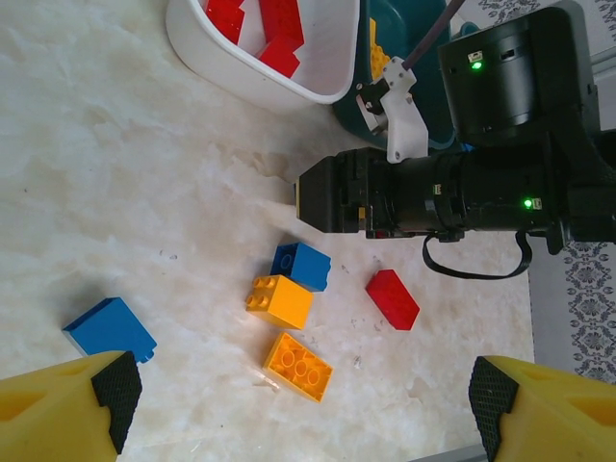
Prompt: How much is the distance from the loose blue block at pixel (109, 330) to the point at (320, 274)?
Response: 6.7 inches.

Prompt: depth of the red brick at pixel (392, 299)
Response: 15.7 inches.

Prompt: Which is farther from the spot the photo was taken from, the loose blue block at pixel (109, 330) or the point at (321, 362)?
Response: The point at (321, 362).

Prompt: What is the depth value of the point at (320, 274)?
Response: 12.9 inches.

Prompt: Give me the range from the camera to the flat orange brick at pixel (299, 366).
Response: 12.3 inches.

Prompt: The orange-yellow cube at pixel (280, 301) is how far from the camera?
Response: 11.7 inches.

